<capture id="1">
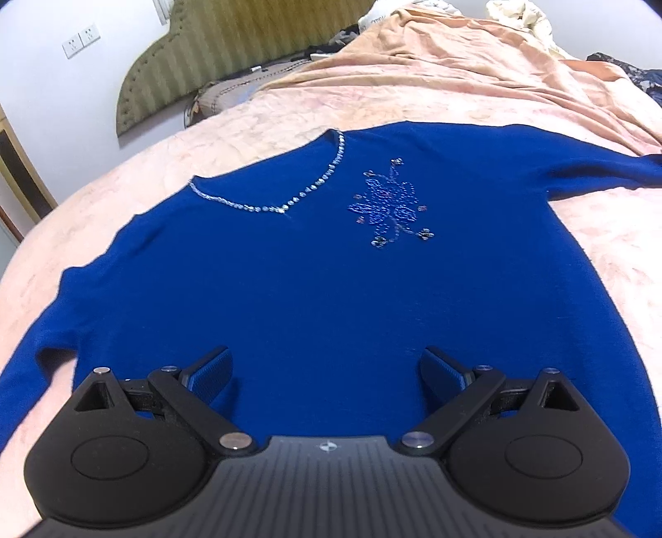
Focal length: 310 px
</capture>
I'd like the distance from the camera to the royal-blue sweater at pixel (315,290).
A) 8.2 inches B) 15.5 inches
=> A)
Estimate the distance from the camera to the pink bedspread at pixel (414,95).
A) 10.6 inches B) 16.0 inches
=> B)
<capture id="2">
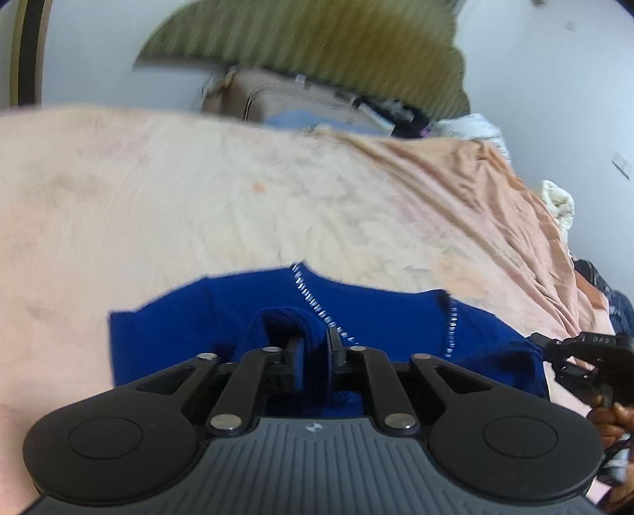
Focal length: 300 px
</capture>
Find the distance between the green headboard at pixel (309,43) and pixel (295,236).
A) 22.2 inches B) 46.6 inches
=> B)
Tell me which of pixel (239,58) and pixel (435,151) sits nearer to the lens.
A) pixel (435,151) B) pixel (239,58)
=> A)
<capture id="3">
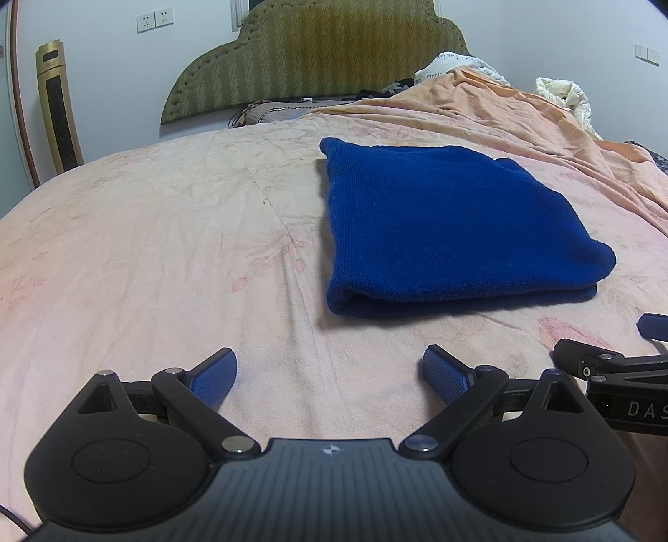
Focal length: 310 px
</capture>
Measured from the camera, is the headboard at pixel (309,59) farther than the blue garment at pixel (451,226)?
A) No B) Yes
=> B)
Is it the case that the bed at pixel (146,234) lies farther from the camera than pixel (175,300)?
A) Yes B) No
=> A)
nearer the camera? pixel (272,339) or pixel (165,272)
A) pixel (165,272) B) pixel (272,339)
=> B)
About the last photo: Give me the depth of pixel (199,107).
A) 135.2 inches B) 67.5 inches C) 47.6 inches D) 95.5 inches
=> C)
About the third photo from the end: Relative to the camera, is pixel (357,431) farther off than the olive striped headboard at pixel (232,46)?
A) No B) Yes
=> A)
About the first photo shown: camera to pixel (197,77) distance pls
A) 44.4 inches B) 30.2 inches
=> A)
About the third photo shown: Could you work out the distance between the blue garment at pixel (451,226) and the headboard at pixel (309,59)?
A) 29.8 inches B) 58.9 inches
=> B)
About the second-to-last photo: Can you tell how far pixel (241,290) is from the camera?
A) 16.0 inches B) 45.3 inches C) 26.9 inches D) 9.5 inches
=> D)
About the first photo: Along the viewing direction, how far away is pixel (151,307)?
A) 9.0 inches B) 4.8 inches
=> A)
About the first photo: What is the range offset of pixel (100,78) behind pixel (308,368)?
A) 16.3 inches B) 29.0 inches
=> B)
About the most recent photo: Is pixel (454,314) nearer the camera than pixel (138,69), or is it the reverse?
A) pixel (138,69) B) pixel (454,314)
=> B)
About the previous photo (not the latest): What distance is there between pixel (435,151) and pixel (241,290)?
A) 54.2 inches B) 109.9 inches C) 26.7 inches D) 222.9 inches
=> C)
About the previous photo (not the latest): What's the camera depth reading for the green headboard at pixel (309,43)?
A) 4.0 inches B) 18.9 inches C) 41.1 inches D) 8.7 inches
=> C)
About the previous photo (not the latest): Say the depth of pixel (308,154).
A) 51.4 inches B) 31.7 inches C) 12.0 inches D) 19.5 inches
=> D)
